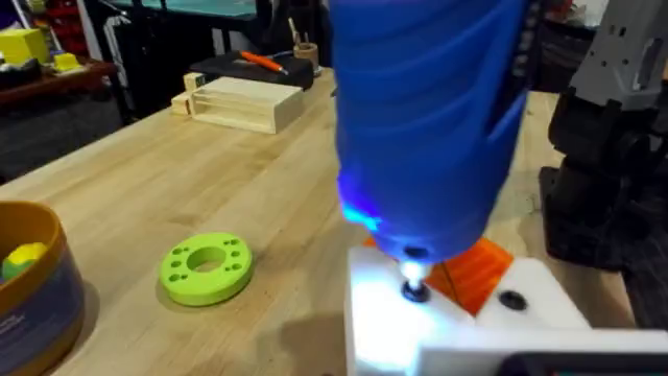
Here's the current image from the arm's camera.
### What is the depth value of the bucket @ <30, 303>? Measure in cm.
26.4 cm

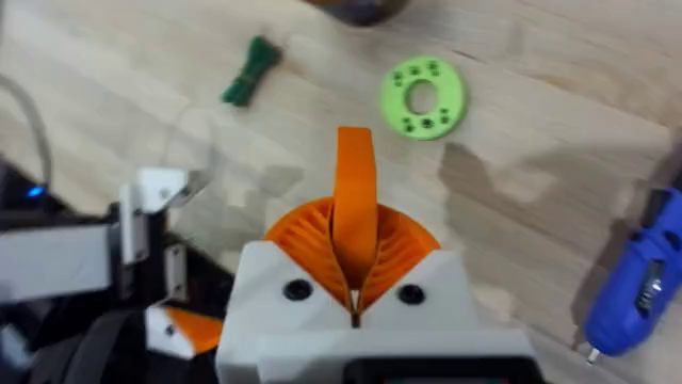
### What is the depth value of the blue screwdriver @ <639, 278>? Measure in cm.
32.8 cm

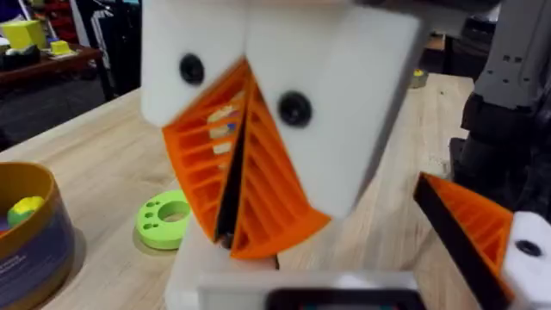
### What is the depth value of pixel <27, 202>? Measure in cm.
30.8 cm

